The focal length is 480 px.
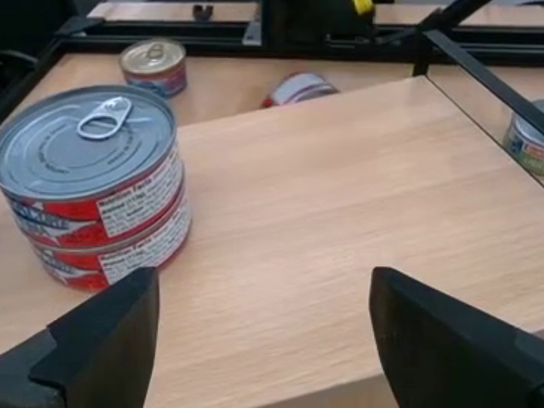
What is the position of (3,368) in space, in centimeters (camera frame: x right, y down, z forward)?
(-3.5, 2.2, 5.9)

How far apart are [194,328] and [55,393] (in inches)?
6.58

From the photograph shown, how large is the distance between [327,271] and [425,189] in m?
0.083

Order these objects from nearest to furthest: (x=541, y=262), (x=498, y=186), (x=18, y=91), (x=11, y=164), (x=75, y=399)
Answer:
(x=75, y=399) < (x=11, y=164) < (x=541, y=262) < (x=498, y=186) < (x=18, y=91)

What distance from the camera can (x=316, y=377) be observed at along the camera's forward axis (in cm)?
20.3

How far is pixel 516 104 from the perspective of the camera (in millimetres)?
277

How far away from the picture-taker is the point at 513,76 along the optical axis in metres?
0.639

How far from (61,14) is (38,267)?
5.806 ft

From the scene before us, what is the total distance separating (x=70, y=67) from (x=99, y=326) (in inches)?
27.91

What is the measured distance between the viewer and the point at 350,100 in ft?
1.147

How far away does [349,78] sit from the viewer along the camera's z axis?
2.118 ft

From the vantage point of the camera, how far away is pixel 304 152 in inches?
12.15

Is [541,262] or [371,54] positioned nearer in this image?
[541,262]

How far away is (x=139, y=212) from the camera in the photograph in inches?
8.02

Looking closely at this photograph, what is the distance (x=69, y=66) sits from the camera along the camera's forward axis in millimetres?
692

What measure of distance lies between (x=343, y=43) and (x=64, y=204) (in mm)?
559

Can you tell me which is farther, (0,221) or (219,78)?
(219,78)

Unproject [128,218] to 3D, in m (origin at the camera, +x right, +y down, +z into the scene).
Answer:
(-0.062, 0.006, 0.202)

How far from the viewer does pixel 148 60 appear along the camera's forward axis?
61.9 cm

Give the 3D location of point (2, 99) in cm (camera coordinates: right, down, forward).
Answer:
(-35.6, -13.9, 59.8)

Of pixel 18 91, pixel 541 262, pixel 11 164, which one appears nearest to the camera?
pixel 11 164

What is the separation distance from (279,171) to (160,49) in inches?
16.37

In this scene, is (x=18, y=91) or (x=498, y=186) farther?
(x=18, y=91)
